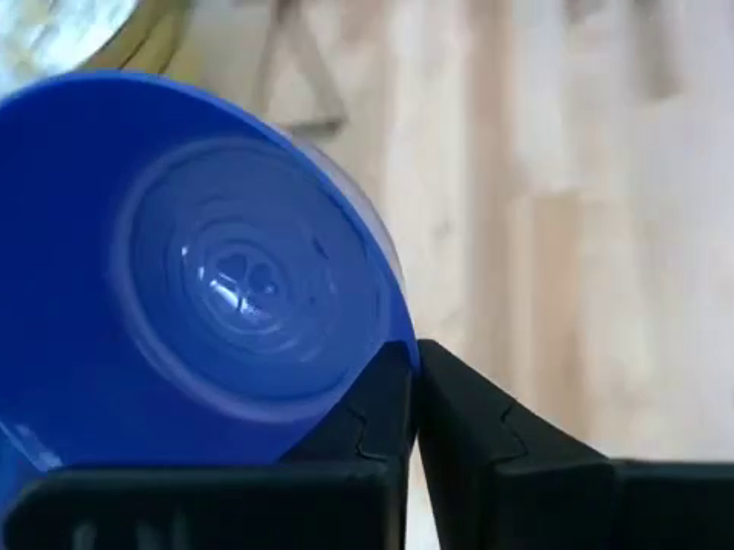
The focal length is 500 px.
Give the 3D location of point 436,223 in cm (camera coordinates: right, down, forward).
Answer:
(6.0, -4.4, 42.5)

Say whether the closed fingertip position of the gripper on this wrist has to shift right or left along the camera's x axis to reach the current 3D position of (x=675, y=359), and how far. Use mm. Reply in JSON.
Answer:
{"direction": "right", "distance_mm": 198}

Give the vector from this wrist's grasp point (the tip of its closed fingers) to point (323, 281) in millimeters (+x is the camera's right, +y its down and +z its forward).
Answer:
(-24, -18, 38)

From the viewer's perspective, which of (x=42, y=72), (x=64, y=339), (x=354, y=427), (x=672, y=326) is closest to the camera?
(x=354, y=427)

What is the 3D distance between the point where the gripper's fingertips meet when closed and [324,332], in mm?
47

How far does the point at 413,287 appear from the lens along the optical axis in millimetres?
407

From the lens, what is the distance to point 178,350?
161 mm

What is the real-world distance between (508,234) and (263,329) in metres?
0.29

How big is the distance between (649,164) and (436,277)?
0.631ft

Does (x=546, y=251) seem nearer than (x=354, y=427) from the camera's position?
No

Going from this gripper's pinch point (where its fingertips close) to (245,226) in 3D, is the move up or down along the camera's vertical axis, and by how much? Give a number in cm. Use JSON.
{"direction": "up", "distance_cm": 3.5}

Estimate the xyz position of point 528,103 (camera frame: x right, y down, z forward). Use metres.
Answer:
(0.147, -0.157, 0.451)

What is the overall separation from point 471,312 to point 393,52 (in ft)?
1.00

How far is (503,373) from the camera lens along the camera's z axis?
1.178 feet

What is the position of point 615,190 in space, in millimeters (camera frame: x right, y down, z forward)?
(198, -68, 393)

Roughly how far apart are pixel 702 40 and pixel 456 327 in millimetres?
334

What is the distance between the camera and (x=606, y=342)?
1.141 feet

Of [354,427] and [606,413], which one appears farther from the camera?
[606,413]

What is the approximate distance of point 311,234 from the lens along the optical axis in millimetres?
145

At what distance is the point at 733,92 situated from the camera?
39.9 centimetres

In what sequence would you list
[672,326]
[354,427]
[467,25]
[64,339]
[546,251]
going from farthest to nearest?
[467,25] > [546,251] > [672,326] > [64,339] > [354,427]

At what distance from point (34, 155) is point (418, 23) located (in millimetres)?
493

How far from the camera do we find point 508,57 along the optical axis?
0.48m

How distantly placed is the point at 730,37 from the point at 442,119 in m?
0.25

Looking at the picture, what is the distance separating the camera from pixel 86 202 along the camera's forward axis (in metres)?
0.14

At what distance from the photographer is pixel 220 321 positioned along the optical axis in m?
0.16

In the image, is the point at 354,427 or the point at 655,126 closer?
the point at 354,427
